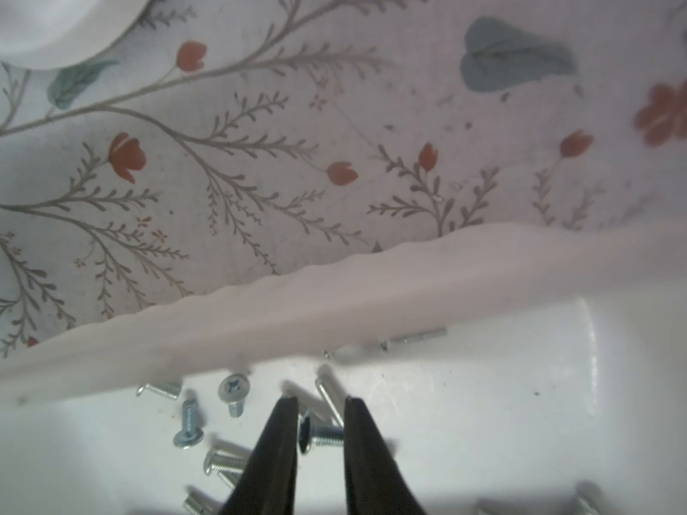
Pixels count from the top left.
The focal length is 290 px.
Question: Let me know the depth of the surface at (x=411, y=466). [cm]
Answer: 12.3 cm.

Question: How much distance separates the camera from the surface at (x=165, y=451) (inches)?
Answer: 5.1 in.

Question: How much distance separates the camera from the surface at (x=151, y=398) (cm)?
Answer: 12.2 cm.

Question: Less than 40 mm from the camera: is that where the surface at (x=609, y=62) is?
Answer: No.

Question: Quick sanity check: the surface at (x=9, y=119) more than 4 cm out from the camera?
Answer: Yes.

